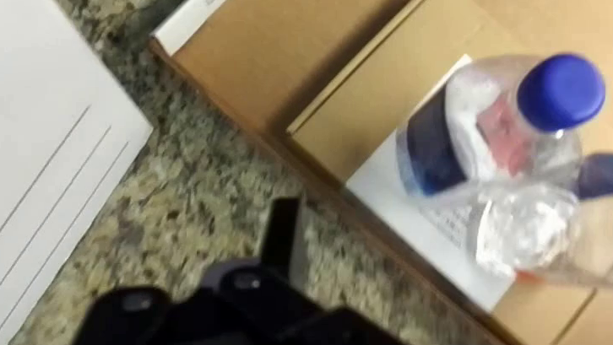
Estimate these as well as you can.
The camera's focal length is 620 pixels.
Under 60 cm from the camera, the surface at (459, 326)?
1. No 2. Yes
2. Yes
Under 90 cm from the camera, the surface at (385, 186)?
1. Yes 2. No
1. Yes
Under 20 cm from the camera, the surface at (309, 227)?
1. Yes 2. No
2. No
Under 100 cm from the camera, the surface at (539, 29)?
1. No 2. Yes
2. Yes
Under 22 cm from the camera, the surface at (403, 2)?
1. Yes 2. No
2. No
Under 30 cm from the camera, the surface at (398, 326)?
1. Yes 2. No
2. No
